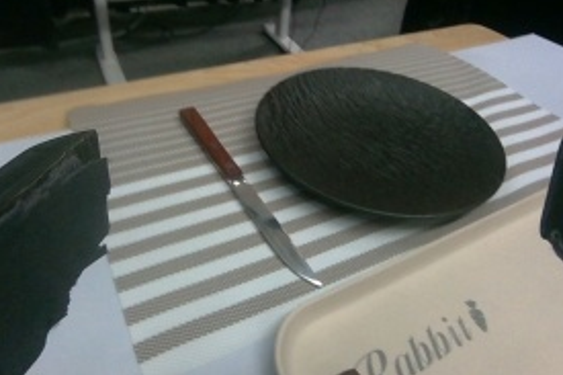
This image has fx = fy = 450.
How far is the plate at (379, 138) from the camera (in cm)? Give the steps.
Physical size ~ 20.2 cm
Edge pixels: (256, 120), (506, 166)
Apparent size = sqrt((506 - 256)**2 + (166 - 120)**2) = 254 px
Depth = focal length * physical size / apparent size = 450 * 20.2 / 254 = 35.8 cm
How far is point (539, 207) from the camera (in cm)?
34.0
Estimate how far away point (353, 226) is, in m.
0.313
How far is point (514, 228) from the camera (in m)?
0.323
